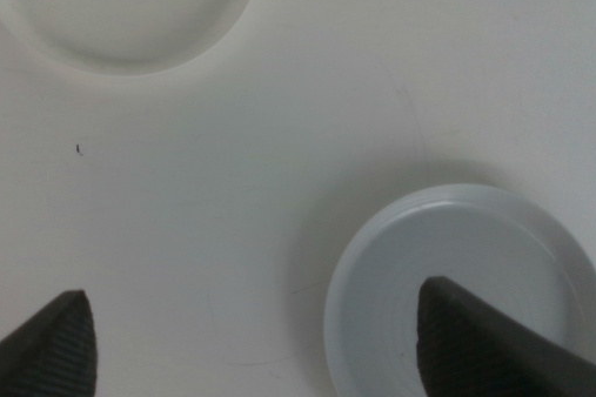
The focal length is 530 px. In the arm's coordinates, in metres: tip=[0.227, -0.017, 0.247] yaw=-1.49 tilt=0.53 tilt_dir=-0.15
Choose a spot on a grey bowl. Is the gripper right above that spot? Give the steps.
Grey bowl: pixel (490, 251)
Spot straight below the gripper: (208, 289)
Error right in the picture: about 0.183 m
Error up in the picture: about 0.017 m
Picture right, in the arm's axes = (cos(yaw), sin(yaw)) = (cos(-1.49), sin(-1.49)) = (0.081, -0.997)
Picture up, in the arm's axes = (-sin(yaw), cos(yaw)) = (0.997, 0.081)
Move = error right * picture right + error up * picture up = 0.183 * (0.081, -0.997) + 0.017 * (0.997, 0.081) = (0.032, -0.181) m
Target = tip + move = (0.227, -0.017) + (0.032, -0.181) = (0.259, -0.198) m
Length of the move = sqrt(0.032^2 + (-0.181)^2) = 0.184 m
Lined up (within 0.02 m)? 0.184 >= 0.02, so no
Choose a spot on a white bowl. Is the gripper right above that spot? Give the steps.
White bowl: pixel (118, 17)
Spot straight below the gripper: (208, 289)
Error right in the picture: about -0.056 m
Error up in the picture: about 0.183 m
Picture right, in the arm's axes = (cos(yaw), sin(yaw)) = (cos(-1.49), sin(-1.49)) = (0.081, -0.997)
Picture up, in the arm's axes = (-sin(yaw), cos(yaw)) = (0.997, 0.081)
Move = error right * picture right + error up * picture up = -0.056 * (0.081, -0.997) + 0.183 * (0.997, 0.081) = (0.178, 0.071) m
Target = tip + move = (0.227, -0.017) + (0.178, 0.071) = (0.405, 0.054) m
Length of the move = sqrt(0.178^2 + 0.071^2) = 0.192 m
Lined up (within 0.02 m)? 0.192 >= 0.02, so no
